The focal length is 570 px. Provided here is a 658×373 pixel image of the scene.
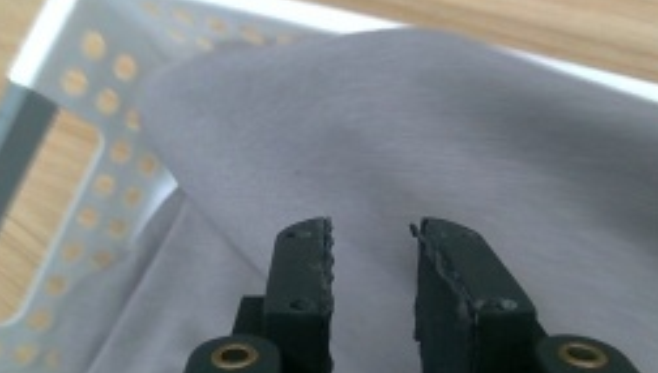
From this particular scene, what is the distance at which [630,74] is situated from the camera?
19.2 cm

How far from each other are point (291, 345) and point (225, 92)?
13.9cm

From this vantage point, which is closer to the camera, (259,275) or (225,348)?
(225,348)

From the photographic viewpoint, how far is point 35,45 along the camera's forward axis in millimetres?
186

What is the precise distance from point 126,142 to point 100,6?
50mm

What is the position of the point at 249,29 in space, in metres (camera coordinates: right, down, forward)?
(-0.024, -0.047, 0.174)

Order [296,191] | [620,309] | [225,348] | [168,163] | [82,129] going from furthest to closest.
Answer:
[82,129], [168,163], [296,191], [620,309], [225,348]

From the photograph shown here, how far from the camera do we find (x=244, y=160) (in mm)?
201

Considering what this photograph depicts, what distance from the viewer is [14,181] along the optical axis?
0.186m

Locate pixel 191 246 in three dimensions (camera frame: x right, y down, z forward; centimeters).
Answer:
(-5.3, 2.4, 22.0)

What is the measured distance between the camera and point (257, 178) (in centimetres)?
19.9

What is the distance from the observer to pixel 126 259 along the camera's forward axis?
224mm

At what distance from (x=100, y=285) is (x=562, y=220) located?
171 mm

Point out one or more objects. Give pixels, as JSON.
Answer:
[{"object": "cloth", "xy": [507, 142]}]

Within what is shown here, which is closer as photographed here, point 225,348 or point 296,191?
point 225,348

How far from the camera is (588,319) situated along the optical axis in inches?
6.38

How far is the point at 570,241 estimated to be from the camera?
16.4 cm
